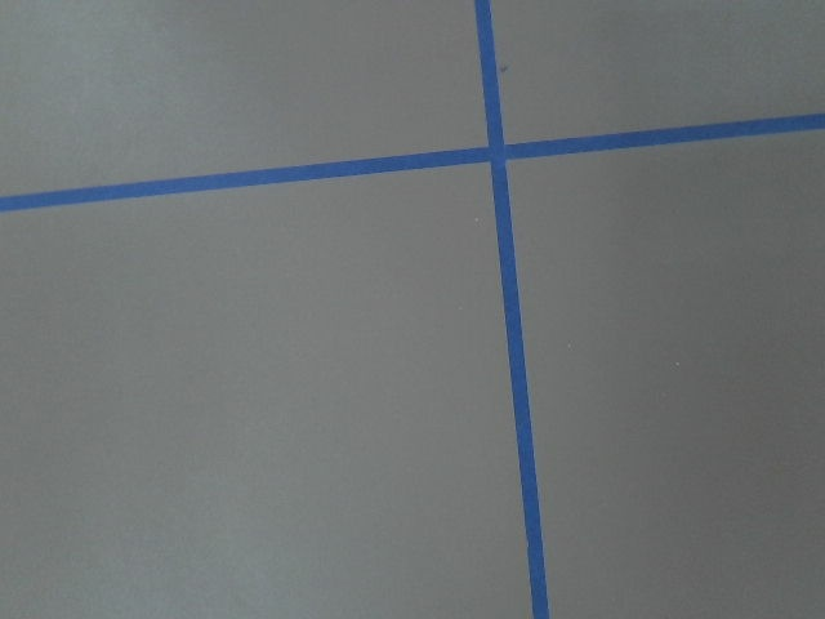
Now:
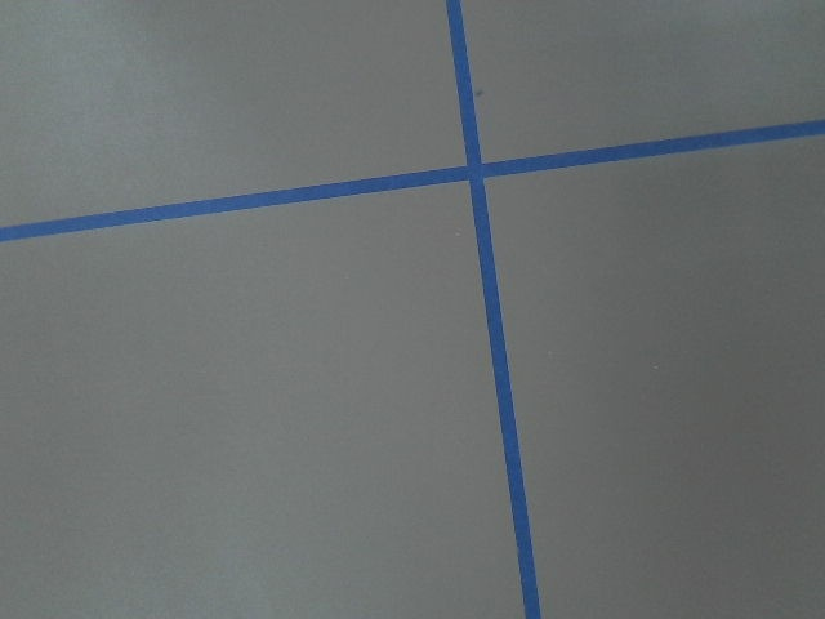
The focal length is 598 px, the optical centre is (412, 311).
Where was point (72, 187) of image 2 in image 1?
[71, 157]
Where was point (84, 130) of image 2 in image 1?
[83, 97]
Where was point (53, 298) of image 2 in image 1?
[51, 274]
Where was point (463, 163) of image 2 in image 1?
[485, 143]
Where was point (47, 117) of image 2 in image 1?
[44, 82]
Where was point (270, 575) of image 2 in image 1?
[274, 564]
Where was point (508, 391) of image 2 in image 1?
[523, 384]
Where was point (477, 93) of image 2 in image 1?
[501, 69]
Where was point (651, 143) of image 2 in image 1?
[683, 129]
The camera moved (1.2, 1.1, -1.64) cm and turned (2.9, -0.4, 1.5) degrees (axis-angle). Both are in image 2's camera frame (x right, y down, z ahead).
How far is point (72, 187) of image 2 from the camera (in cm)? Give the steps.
Match in image 1: (71, 157)
Lens distortion: small
With the camera's turn undone = (71, 157) rotated by (-2.9, 0.4, -1.5) degrees = (77, 198)
Shift in y = 198 - 187 = 11 px
Pixels from centre = 198 - 311 = -113 px
Depth = (focal length * move down - pixels from centre * move ahead) / shift = (598 * 1.1 - (-113) * (-1.64)) / 11 = (657.8 - 185.32) / 11 = 472.48 / 11 = 43.0 cm
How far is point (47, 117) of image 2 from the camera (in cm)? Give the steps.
Match in image 1: (44, 82)
Lens distortion: small
With the camera's turn undone = (44, 82) rotated by (-2.9, 0.4, -1.5) degrees = (51, 126)
Shift in y = 126 - 117 = 9 px, too small to triangulate
Estimated depth ≈ 43.2 cm
